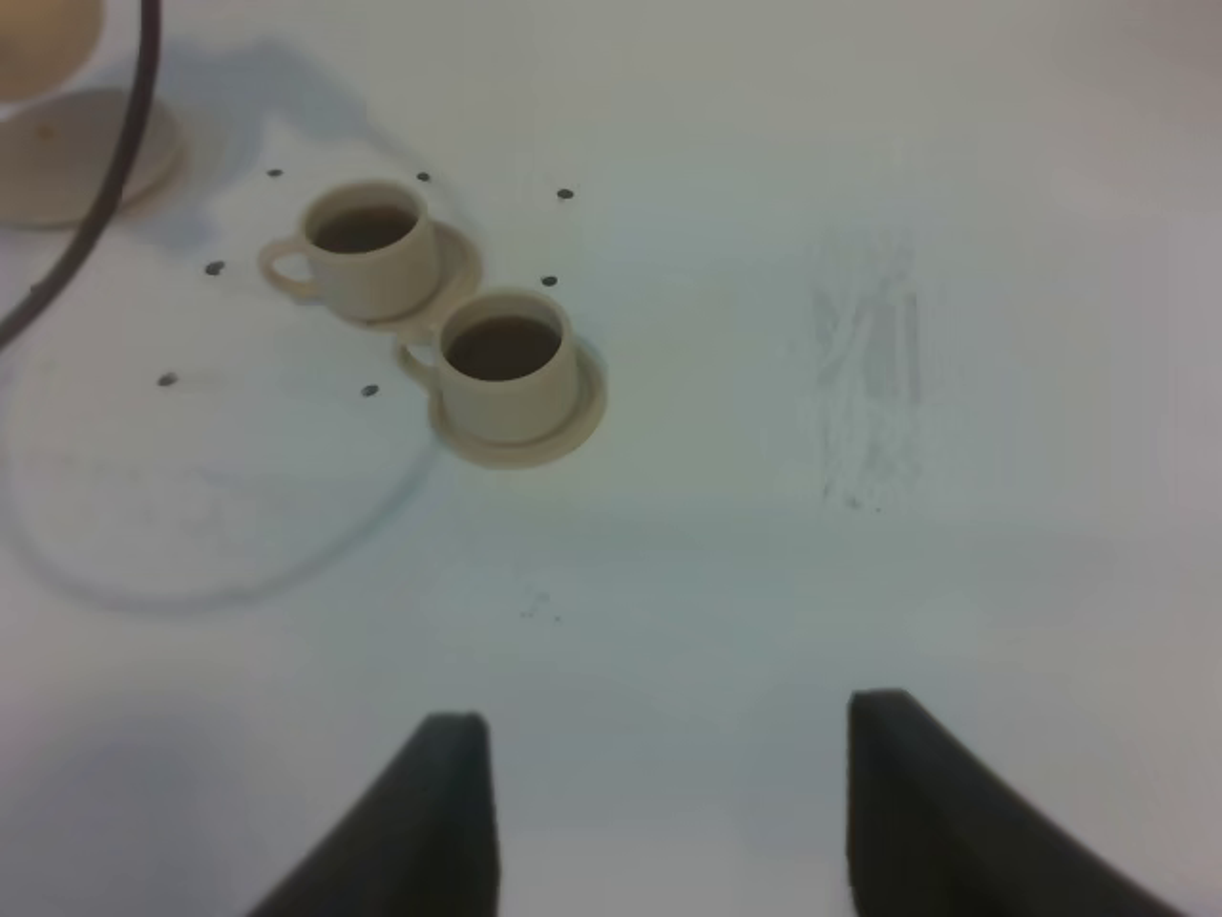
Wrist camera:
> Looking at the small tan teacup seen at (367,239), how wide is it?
I'd estimate 0.06m.
